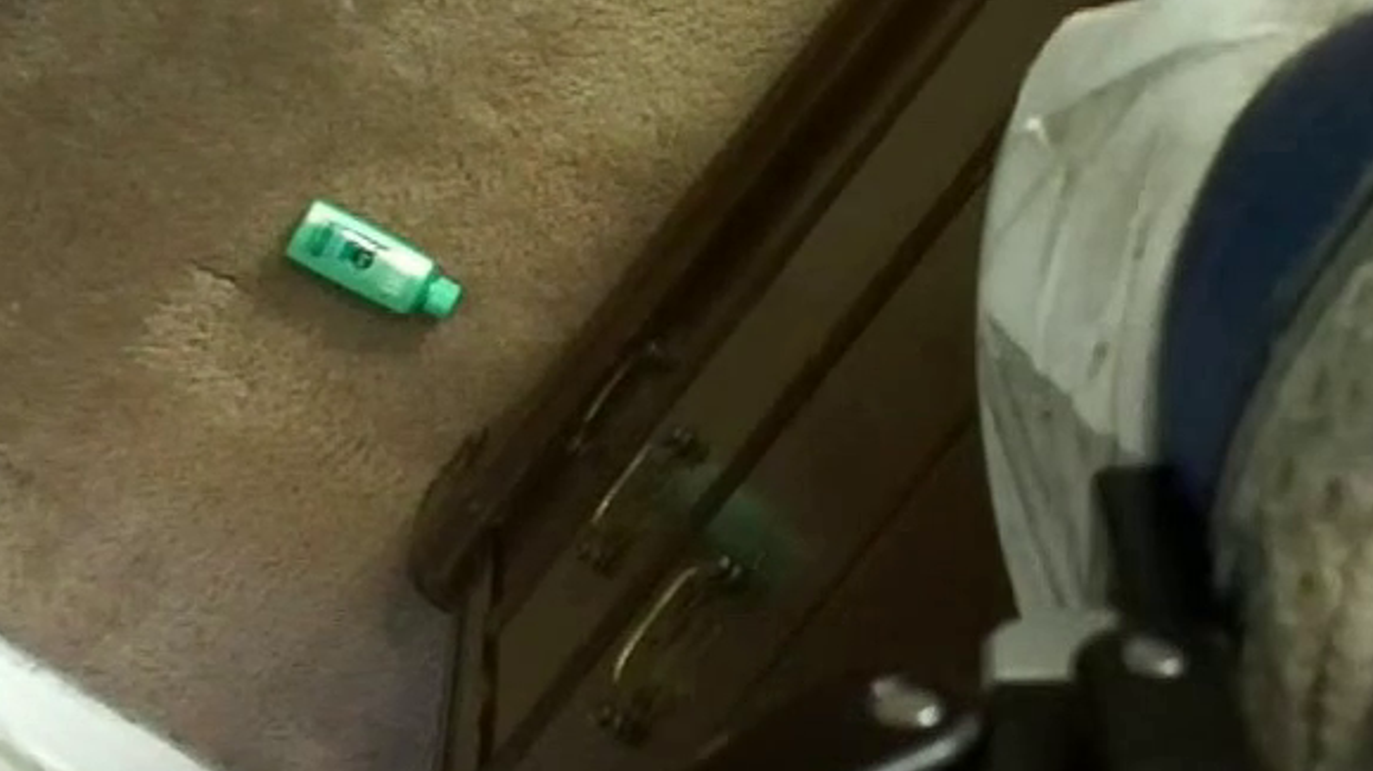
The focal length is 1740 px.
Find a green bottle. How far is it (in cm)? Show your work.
Location: (371, 264)
Endpoints: (294, 225), (455, 306)
Apparent size = √((455 - 294)² + (306 - 225)²) = 180 px
True size ≈ 10.3 cm
Depth = focal length × true size / apparent size = 1740 × 10.3 / 180 = 99.6 cm
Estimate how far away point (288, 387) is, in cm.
105.5
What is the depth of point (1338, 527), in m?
0.132
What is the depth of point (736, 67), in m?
1.063
